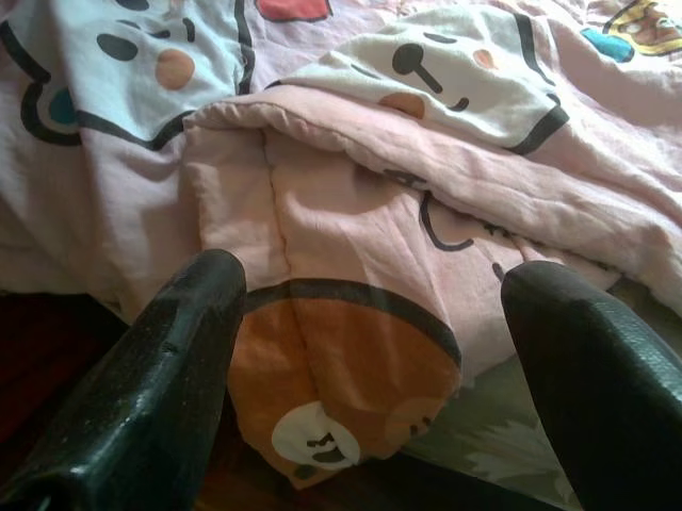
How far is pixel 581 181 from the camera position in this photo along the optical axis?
0.24 meters

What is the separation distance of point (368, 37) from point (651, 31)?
250 millimetres

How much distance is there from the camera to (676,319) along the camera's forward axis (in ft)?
0.81

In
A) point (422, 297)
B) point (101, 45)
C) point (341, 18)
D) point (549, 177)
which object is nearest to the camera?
point (422, 297)

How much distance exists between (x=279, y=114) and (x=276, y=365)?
0.437 feet

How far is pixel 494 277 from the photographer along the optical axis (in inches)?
8.80

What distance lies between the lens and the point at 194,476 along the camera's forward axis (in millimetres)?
68

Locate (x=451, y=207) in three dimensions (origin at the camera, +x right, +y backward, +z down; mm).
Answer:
(60, -236, -26)

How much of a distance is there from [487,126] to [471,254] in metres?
0.08

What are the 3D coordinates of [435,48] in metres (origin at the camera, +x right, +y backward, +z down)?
(0.059, -0.268, -0.129)

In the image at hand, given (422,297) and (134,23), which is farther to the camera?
(134,23)

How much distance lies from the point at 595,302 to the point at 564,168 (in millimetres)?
203

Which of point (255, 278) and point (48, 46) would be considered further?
point (48, 46)

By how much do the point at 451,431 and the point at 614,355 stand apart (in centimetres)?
24.9

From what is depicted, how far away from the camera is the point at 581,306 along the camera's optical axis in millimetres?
71

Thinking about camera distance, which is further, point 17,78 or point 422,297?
point 17,78

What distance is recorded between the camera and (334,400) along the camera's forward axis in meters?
0.22

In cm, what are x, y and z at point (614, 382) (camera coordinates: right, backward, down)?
(4.0, -6.3, 1.9)

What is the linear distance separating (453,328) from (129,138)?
0.22 m

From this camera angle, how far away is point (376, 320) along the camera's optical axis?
21.3 cm

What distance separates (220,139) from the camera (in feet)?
0.81

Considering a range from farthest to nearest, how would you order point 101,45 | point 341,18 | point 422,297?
point 341,18, point 101,45, point 422,297

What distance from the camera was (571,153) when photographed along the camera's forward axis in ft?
0.80
